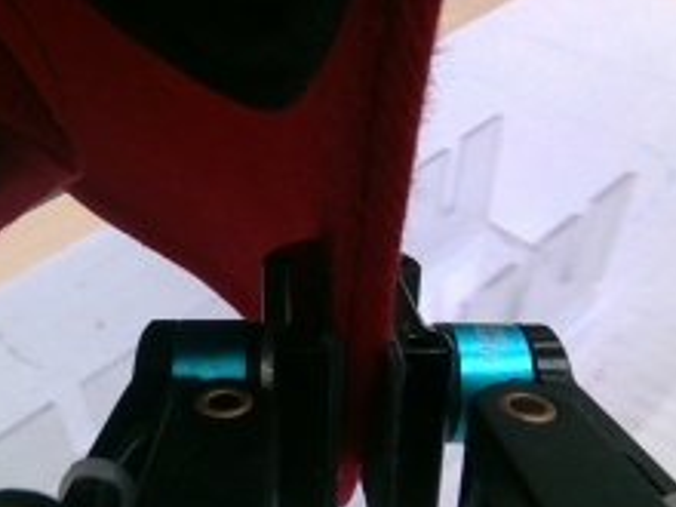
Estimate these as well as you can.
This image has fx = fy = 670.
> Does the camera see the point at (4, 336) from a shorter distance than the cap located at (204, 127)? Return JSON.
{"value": false}
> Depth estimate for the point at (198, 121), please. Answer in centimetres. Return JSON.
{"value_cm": 10.3}
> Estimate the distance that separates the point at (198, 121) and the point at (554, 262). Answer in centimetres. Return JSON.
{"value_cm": 20.1}
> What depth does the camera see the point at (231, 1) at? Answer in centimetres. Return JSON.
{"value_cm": 7.9}
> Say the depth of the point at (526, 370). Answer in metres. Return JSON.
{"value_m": 0.085}
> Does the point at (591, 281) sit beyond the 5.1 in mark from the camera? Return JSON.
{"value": true}
